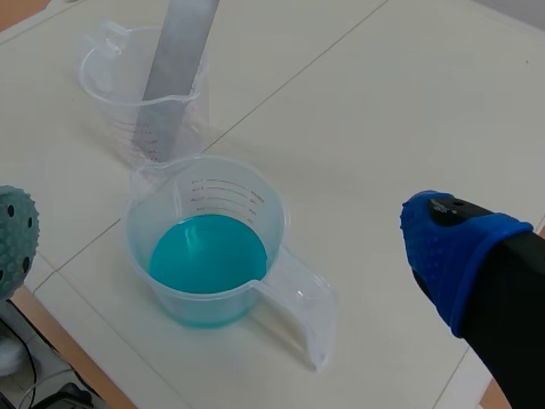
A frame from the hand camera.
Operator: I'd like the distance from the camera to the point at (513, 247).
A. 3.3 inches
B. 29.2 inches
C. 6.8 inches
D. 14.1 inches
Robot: A. 3.3 inches
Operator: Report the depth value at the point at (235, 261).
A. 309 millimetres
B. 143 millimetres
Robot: A. 309 millimetres
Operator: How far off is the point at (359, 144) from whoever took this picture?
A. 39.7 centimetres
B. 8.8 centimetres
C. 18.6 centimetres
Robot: A. 39.7 centimetres
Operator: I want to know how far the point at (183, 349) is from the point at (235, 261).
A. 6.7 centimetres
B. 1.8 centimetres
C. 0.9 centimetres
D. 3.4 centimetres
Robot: A. 6.7 centimetres
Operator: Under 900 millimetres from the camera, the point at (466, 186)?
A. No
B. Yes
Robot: B. Yes
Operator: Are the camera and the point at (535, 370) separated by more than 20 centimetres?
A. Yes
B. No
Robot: B. No
